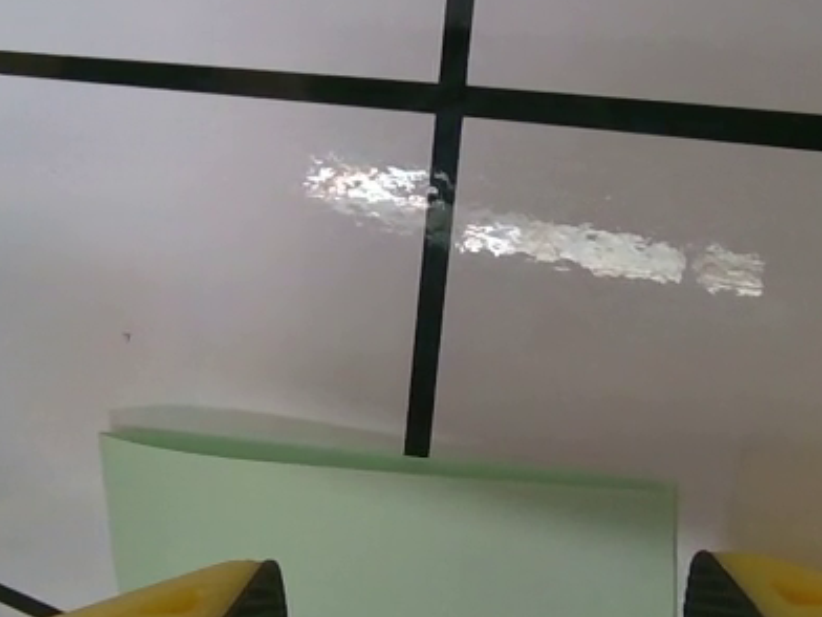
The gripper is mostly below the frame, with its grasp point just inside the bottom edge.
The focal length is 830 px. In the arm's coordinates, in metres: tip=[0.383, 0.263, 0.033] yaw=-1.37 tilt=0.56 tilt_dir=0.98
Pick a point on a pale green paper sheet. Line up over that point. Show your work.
Pale green paper sheet: at (483, 611)
Going straight down, the gripper lands at: (544, 539)
Error right in the picture ≈ -0.009 m
Error up in the picture ≈ -0.011 m
Picture right, in the arm's axes = (cos(yaw), sin(yaw)) = (cos(-1.37), sin(-1.37)) = (0.199, -0.980)
Picture up, in the arm's axes = (-sin(yaw), cos(yaw)) = (0.980, 0.199)
Move = error right * picture right + error up * picture up = -0.009 * (0.199, -0.980) + (-0.011) * (0.980, 0.199) = (-0.013, 0.007) m
New position = tip + move = (0.383, 0.263) + (-0.013, 0.007) = (0.370, 0.270) m
Distance to move = sqrt((-0.013)^2 + 0.007^2) = 0.015 m
Lined up before the move (within 0.02 m)? 0.015 < 0.02, so yes
